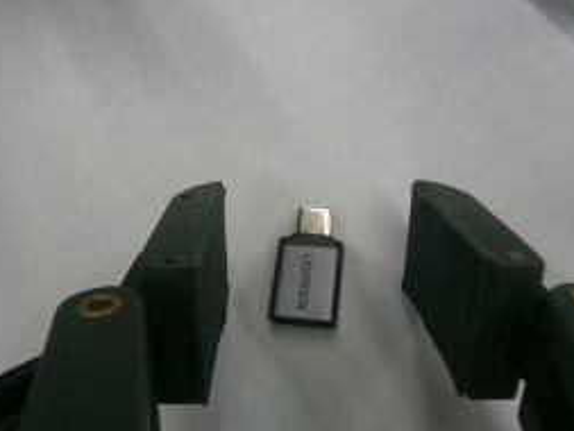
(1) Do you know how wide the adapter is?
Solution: 0.013 m
